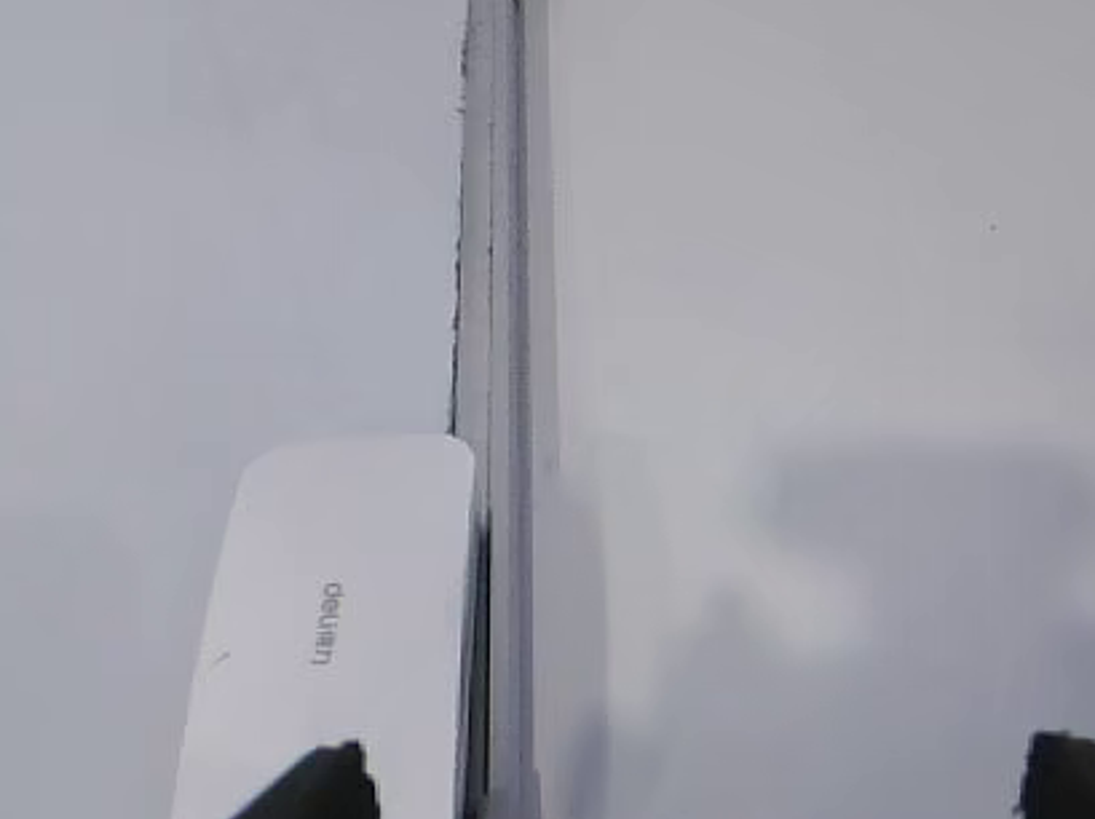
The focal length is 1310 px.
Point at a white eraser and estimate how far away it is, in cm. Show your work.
Location: (335, 638)
Opposite edges: (199, 662), (466, 681)
Size in pixels = √((466 − 199)² + (681 − 662)²) = 268 px
Real size ≈ 6.2 cm
Depth = focal length × real size / size in pixels = 1310 × 6.2 / 268 = 30.3 cm
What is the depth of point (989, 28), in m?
0.534
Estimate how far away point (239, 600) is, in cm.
31.1
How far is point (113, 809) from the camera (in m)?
0.322
